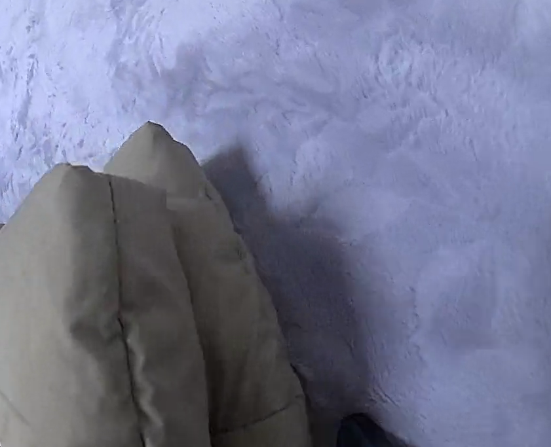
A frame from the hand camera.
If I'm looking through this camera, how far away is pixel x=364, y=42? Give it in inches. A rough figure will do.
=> Around 4 inches.
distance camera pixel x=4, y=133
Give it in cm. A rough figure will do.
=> Around 32 centimetres.
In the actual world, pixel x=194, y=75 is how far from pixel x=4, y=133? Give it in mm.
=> Around 283 millimetres.
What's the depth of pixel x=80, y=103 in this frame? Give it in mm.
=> Around 218 millimetres.
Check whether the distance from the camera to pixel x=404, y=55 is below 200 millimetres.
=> Yes.
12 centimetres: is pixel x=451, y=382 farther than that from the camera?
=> No.
